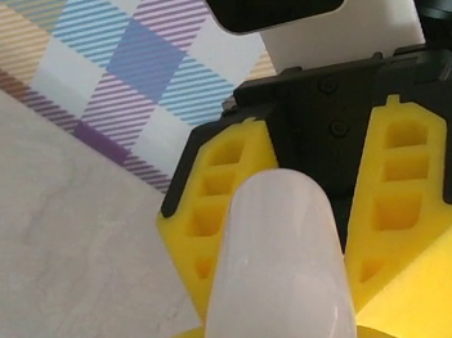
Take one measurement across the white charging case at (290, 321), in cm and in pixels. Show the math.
Actual span ≈ 2.0 cm
Endpoints: (205, 321), (354, 321)
Span in the image = 354 - 205 = 149 px
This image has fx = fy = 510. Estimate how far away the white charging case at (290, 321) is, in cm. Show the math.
Distance = focal length × actual span / span in the image = 510 × 2.0 / 149 = 6.8 cm
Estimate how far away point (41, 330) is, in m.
0.425
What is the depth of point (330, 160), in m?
0.172
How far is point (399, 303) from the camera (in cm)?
10.0
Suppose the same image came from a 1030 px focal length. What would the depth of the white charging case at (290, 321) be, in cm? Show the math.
Distance = focal length × actual span / span in the image = 1030 × 2.0 / 149 = 13.8 cm
